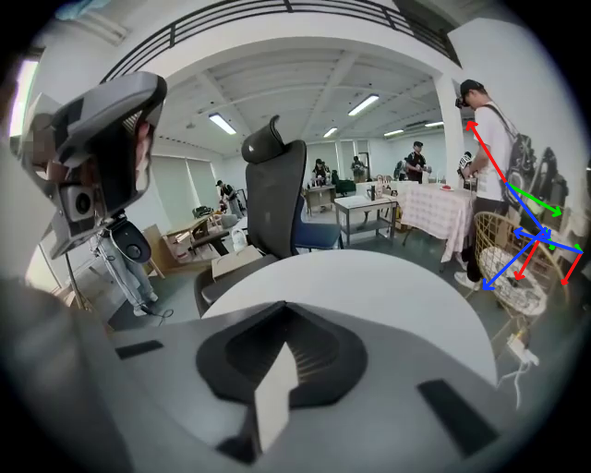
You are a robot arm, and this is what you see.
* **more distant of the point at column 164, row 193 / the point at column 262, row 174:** The point at column 164, row 193.
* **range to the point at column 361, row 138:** 17 feet.
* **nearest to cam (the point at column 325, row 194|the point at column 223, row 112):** The point at column 223, row 112.
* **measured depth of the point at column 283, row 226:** 2 feet.
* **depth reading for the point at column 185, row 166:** 11 feet.
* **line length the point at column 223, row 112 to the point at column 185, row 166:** 7 feet.
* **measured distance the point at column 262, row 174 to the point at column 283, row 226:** 1 foot.
